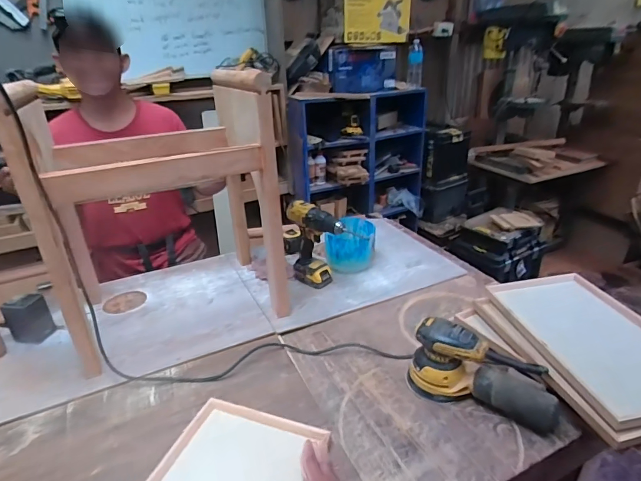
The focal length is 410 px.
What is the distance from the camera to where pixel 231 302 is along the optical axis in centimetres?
108.9

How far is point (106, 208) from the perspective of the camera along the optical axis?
123.2cm

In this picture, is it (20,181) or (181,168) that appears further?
(181,168)

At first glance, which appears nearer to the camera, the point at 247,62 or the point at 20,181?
the point at 20,181

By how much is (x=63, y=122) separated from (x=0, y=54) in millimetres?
888

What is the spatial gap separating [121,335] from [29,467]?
0.349m

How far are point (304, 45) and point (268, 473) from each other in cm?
194.1

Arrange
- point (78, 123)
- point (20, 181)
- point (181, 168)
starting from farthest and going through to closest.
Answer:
point (78, 123) > point (181, 168) > point (20, 181)

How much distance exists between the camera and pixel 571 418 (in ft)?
2.380

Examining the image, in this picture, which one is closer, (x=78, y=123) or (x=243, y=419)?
(x=243, y=419)

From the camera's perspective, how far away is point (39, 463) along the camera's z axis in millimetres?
697

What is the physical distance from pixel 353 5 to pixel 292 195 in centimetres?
102.7

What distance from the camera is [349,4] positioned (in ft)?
6.533

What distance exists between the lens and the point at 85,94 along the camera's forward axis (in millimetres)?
1149

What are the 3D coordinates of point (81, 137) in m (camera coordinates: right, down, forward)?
(-0.709, -0.306, 1.209)

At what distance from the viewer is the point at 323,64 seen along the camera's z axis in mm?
2169

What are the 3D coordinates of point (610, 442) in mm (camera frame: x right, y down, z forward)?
(432, 301, 607)

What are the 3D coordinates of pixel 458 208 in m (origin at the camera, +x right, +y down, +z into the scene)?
(0.940, -0.219, 2.787)

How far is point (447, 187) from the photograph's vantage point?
110.43 inches

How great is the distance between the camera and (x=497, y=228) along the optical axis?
2523 mm

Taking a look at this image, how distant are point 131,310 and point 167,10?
1.533 metres

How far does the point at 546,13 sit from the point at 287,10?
1.499 metres

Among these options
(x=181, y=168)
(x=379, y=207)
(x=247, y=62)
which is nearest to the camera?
(x=181, y=168)
